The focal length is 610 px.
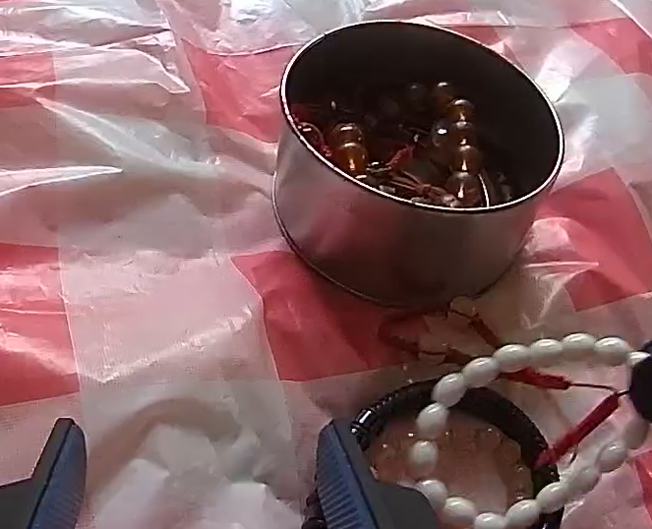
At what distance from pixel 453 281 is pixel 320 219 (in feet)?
0.157

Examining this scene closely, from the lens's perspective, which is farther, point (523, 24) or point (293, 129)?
point (523, 24)

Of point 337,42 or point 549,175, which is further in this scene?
point 337,42

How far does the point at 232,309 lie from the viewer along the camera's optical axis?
0.574 ft

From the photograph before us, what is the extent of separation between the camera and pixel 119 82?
0.211 metres

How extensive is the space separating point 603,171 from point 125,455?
0.720ft

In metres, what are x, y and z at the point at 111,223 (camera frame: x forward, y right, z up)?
(0.182, -0.067, 0.013)

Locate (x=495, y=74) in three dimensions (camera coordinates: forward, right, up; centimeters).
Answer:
(22.2, 6.8, 7.3)

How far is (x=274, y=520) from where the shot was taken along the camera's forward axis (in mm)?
144

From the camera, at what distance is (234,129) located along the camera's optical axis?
0.753ft

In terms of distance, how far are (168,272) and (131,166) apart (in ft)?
0.134

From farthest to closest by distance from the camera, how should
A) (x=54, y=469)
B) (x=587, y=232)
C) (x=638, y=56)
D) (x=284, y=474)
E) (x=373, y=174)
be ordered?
(x=638, y=56)
(x=587, y=232)
(x=373, y=174)
(x=284, y=474)
(x=54, y=469)

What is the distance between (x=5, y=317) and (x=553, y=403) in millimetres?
167

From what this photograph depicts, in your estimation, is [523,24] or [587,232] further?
[523,24]

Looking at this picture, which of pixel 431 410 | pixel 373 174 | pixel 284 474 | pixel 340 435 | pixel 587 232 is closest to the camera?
pixel 340 435

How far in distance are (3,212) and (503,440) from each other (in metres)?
0.167

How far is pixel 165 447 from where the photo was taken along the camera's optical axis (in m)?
0.140

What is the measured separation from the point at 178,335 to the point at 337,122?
0.336 ft

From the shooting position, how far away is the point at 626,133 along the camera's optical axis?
10.28 inches

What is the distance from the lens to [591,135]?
0.842ft

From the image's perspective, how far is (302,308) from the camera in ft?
0.612

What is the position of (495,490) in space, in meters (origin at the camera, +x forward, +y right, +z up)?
(0.165, 0.052, -0.064)

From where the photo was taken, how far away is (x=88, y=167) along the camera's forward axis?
0.185 meters
